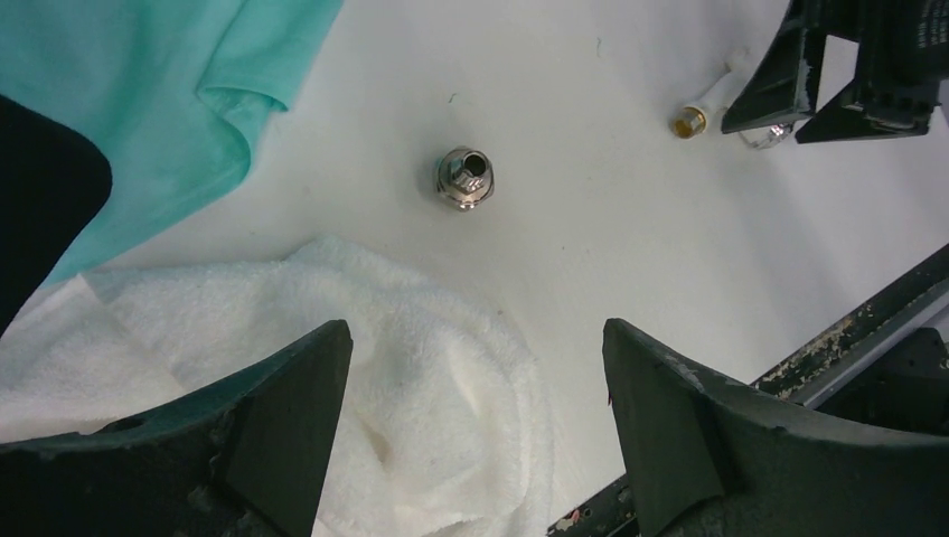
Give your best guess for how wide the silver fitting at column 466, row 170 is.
39 mm
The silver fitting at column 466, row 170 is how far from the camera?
296 mm
